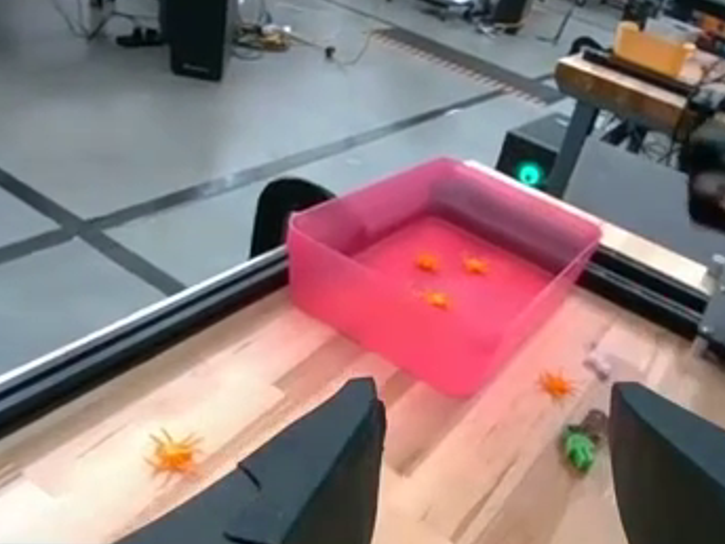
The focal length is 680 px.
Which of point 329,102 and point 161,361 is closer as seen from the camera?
point 161,361

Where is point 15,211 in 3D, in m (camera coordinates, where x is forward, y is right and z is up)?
(2.184, -1.034, 0.178)

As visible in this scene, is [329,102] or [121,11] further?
[121,11]

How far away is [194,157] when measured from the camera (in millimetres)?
2761

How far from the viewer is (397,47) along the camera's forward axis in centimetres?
483.0

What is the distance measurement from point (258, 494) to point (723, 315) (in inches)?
25.60

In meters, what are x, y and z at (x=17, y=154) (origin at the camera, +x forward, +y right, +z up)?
(2.507, -1.176, 0.400)

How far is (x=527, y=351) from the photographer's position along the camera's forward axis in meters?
0.551

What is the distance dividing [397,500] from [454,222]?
37.2 cm

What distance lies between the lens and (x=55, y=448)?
1.274ft

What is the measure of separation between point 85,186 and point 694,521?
8.299 ft

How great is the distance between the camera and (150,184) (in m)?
2.501

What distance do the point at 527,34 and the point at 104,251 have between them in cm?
468.2

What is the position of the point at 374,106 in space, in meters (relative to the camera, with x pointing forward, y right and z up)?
(3.699, 0.072, 0.880)

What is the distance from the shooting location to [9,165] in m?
2.420

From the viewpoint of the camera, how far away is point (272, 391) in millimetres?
458

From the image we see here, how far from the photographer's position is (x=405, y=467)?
42.1 cm

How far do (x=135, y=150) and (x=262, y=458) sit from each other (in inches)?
110.49

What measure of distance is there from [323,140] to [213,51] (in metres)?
0.830

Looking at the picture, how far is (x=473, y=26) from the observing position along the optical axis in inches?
225.91

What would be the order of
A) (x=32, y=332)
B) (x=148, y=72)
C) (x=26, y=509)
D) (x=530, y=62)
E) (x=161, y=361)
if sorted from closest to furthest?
1. (x=26, y=509)
2. (x=161, y=361)
3. (x=32, y=332)
4. (x=148, y=72)
5. (x=530, y=62)

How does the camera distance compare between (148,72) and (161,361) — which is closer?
(161,361)

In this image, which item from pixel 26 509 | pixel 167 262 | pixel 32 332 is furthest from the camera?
pixel 167 262
